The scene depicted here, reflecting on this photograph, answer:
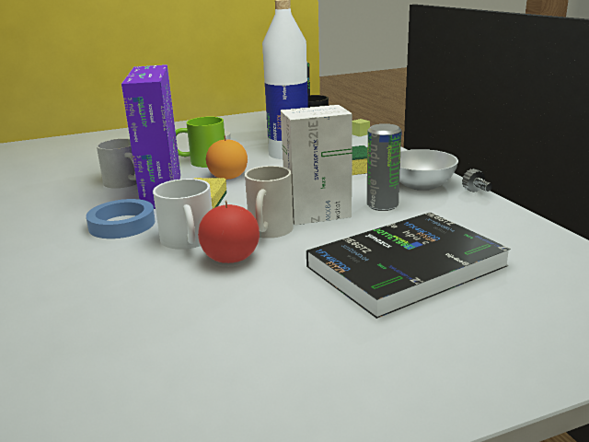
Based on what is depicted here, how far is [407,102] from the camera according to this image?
179.8 centimetres

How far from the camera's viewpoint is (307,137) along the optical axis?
857 mm

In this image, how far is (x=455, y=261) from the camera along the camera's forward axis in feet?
2.40

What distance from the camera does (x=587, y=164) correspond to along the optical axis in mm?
1190

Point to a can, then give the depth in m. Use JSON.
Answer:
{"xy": [383, 167], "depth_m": 0.914}

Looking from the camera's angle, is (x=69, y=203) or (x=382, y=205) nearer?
(x=382, y=205)

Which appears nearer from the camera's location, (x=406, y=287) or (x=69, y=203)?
(x=406, y=287)

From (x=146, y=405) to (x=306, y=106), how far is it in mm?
790

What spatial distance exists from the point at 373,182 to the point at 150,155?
1.207 feet

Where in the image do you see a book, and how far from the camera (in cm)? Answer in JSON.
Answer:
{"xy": [405, 261], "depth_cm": 73.3}

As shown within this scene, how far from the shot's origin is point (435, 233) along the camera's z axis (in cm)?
80.5

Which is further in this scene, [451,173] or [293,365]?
[451,173]

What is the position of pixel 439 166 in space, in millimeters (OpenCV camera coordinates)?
(268, -101, 1069)

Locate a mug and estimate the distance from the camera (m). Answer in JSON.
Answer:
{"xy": [270, 200], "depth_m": 0.845}

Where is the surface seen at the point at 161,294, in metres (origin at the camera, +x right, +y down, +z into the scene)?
(-0.168, 0.093, 0.732)

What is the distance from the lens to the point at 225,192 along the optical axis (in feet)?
3.40

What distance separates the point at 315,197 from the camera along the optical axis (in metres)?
0.90

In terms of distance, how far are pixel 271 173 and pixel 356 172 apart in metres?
0.26

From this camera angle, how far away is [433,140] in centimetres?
170.2

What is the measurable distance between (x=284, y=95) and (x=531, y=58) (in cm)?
56.8
